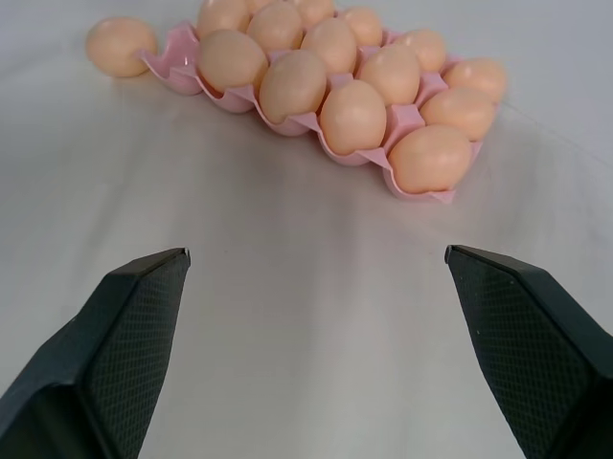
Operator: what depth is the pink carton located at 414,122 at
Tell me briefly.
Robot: 9.1 inches or so.
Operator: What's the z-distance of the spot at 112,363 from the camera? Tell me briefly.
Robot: Close to 2.4 inches.
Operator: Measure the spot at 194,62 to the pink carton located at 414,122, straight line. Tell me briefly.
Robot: Close to 6.2 inches.
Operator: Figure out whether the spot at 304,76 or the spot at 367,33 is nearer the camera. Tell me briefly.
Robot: The spot at 304,76, by the look of it.
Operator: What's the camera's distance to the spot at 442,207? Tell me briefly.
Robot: It's 9.5 inches away.
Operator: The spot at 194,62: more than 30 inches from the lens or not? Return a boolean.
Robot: False
